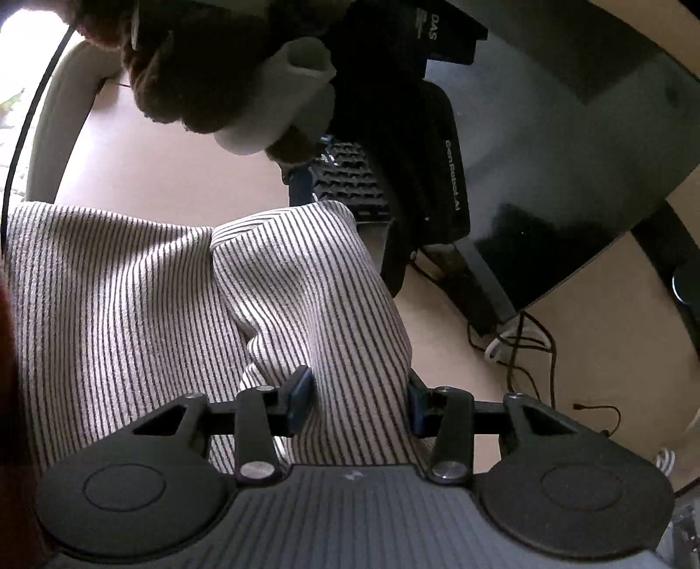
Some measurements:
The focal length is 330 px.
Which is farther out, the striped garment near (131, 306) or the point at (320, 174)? point at (320, 174)
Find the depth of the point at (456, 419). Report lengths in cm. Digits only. 7.5
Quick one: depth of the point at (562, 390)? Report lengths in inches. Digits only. 16.2
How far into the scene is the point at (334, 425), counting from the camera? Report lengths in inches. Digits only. 4.3
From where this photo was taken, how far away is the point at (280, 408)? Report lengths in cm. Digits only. 9.1
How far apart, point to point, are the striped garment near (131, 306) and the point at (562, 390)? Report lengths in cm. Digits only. 52.6
